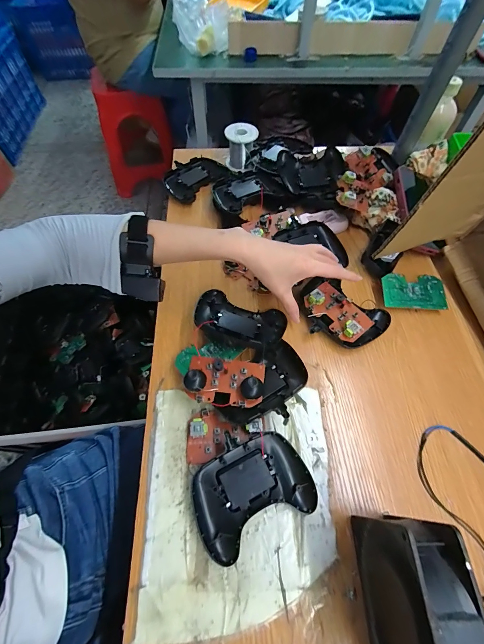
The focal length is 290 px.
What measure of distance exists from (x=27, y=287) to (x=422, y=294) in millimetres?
501

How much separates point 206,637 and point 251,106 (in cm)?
170.2

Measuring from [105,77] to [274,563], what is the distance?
1705 mm

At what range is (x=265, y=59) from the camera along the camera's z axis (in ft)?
2.758

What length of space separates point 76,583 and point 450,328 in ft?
1.851

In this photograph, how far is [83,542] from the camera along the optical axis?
1.165 ft

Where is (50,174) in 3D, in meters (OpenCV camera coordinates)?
(-1.087, -0.842, 1.661)

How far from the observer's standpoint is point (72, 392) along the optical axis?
918mm

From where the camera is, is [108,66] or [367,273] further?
[108,66]

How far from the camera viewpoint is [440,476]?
1.086 ft

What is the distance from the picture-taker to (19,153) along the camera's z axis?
1743mm

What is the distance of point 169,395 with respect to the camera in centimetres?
36.5

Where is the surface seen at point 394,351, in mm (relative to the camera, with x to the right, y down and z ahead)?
(210, 41, 401)

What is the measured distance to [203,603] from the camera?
0.273 m

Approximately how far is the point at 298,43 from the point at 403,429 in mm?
1038

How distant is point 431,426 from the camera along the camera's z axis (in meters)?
0.356

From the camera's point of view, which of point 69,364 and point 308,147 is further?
point 69,364

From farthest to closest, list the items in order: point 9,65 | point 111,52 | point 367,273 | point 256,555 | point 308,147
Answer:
point 9,65, point 111,52, point 308,147, point 367,273, point 256,555

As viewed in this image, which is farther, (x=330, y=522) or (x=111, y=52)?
(x=111, y=52)

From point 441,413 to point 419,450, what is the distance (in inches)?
2.31

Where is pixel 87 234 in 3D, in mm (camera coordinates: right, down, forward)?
(-165, -93, 310)

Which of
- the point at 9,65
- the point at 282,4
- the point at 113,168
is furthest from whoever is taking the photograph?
the point at 9,65

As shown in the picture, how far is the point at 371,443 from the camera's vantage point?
0.347 meters
